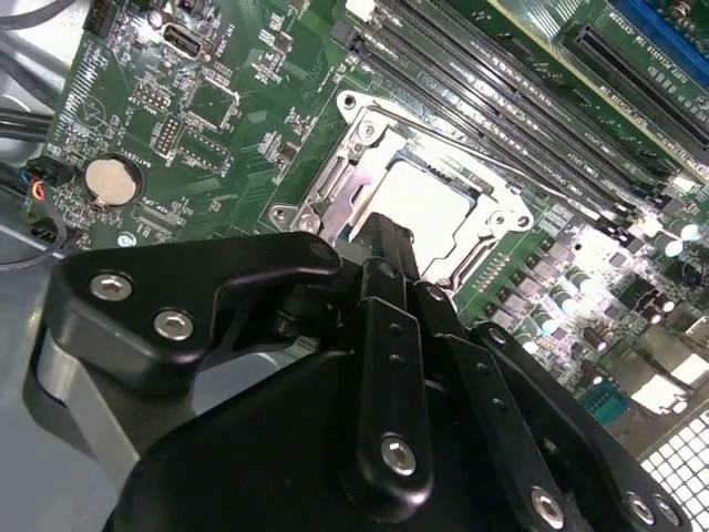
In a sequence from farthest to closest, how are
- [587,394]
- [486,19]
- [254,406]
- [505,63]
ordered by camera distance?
[587,394]
[505,63]
[486,19]
[254,406]

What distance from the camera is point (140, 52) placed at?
0.167m

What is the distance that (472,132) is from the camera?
0.182 metres

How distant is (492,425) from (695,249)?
0.654 feet

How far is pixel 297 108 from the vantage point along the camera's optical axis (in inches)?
6.98

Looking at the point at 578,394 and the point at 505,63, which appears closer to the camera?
the point at 505,63

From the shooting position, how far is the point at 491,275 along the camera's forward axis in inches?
8.37

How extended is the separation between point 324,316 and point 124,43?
0.448ft

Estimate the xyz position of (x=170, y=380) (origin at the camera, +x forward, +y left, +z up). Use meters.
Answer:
(0.068, 0.028, -0.018)

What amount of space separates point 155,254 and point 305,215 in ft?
0.365

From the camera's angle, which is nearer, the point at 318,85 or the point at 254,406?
the point at 254,406

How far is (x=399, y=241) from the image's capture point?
147mm

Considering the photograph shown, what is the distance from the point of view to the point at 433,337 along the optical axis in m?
0.105

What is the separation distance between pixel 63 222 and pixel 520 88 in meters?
0.195

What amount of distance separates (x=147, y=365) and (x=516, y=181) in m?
0.172

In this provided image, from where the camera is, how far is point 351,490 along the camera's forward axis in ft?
0.197

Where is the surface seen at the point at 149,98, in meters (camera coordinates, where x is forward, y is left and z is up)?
(0.173, 0.081, 0.066)

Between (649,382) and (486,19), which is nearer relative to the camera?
(486,19)

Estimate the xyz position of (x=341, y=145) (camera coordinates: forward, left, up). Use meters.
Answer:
(0.179, 0.005, 0.048)

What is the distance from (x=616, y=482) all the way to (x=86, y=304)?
9.7 cm

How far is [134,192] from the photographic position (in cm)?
18.3

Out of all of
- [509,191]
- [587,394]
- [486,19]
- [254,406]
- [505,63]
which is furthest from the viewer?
[587,394]

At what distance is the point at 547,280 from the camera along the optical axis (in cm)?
21.5
